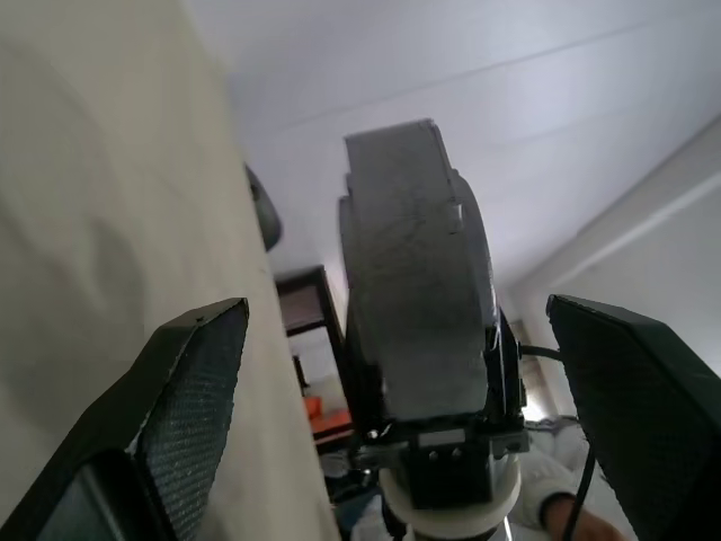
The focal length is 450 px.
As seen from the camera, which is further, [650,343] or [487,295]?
[487,295]

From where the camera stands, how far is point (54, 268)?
0.184 meters

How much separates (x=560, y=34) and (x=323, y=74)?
46.2 cm

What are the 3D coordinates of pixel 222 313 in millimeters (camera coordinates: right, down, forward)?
(-28, 8, 89)

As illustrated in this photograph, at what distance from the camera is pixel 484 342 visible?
97 millimetres

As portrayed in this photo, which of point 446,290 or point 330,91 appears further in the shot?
point 330,91

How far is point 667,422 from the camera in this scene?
0.213 feet

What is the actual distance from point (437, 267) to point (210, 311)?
1.87 inches

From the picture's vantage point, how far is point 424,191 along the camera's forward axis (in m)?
0.101

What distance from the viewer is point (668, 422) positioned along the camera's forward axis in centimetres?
6.5

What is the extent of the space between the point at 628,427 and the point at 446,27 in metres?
0.862

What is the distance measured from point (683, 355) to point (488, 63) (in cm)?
90.7

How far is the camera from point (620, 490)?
78mm

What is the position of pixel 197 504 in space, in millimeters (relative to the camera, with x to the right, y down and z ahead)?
(-27, 38, 73)

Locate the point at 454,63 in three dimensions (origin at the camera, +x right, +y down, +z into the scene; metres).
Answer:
(0.181, -0.406, 0.834)

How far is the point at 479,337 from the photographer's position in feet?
0.310

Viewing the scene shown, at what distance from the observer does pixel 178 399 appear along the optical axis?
67 mm

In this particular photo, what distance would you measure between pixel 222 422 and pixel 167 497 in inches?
0.98

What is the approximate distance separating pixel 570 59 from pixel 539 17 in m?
0.123

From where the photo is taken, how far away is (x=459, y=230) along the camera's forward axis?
96 mm

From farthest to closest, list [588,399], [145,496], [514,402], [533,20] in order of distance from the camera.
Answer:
[533,20] > [514,402] > [588,399] > [145,496]

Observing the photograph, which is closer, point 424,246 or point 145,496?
point 145,496

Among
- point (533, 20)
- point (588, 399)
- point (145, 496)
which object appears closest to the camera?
point (145, 496)
